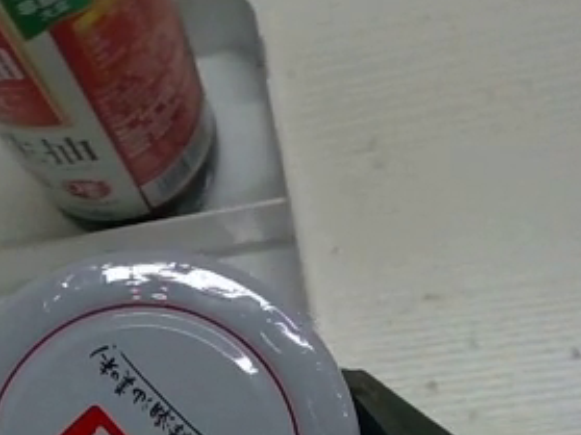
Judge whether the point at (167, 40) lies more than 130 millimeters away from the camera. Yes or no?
yes

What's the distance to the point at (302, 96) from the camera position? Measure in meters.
0.307 meters

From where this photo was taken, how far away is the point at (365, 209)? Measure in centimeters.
28.9 centimeters

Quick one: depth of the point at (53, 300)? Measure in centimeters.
11.3 centimeters

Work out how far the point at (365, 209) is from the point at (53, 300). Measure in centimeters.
18.6 centimeters

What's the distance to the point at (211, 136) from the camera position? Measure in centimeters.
27.4 centimeters

